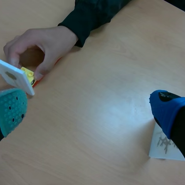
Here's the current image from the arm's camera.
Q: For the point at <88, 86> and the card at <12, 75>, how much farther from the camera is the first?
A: That's about 0.084 m.
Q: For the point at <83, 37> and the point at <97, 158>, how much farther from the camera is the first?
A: That's about 0.059 m.
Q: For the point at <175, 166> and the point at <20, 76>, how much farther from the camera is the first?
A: That's about 0.056 m.
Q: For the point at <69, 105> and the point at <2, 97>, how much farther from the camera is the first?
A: That's about 0.229 m.
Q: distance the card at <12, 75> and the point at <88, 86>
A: I'd say 0.151 m.
